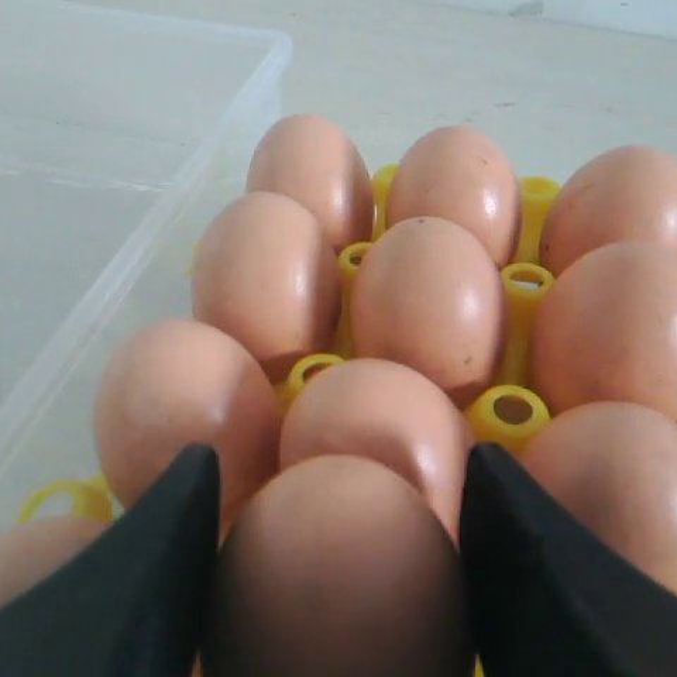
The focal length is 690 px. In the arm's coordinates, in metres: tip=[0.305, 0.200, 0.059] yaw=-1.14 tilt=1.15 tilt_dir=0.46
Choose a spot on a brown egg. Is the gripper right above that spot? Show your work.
Brown egg: at (337, 578)
Going straight down, the gripper lands at: (344, 492)
Gap right in the picture ≈ -0.001 m
Gap up in the picture ≈ -0.023 m
Picture right, in the arm's axes = (cos(yaw), sin(yaw)) = (cos(-1.14), sin(-1.14)) = (0.418, -0.909)
Picture up, in the arm's axes = (-sin(yaw), cos(yaw)) = (0.909, 0.418)
Move = gap right * picture right + gap up * picture up = -0.001 * (0.418, -0.909) + (-0.023) * (0.909, 0.418) = (-0.021, -0.009) m
Target = tip + move = (0.305, 0.200) + (-0.021, -0.009) = (0.284, 0.191) m
Length of the move = sqrt((-0.021)^2 + (-0.009)^2) = 0.023 m
Lined up (within 0.02 m)? 0.023 >= 0.02, so no
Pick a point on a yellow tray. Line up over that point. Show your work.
Yellow tray: at (514, 412)
Going straight down, the gripper lands at: (344, 492)
Gap right in the picture ≈ 0.041 m
Gap up in the picture ≈ 0.042 m
Picture right, in the arm's axes = (cos(yaw), sin(yaw)) = (cos(-1.14), sin(-1.14)) = (0.418, -0.909)
Picture up, in the arm's axes = (-sin(yaw), cos(yaw)) = (0.909, 0.418)
Move = gap right * picture right + gap up * picture up = 0.041 * (0.418, -0.909) + 0.042 * (0.909, 0.418) = (0.055, -0.020) m
Target = tip + move = (0.305, 0.200) + (0.055, -0.020) = (0.360, 0.180) m
Length of the move = sqrt(0.055^2 + (-0.020)^2) = 0.059 m
Lined up before the move (within 0.02 m)? 0.059 >= 0.02, so no
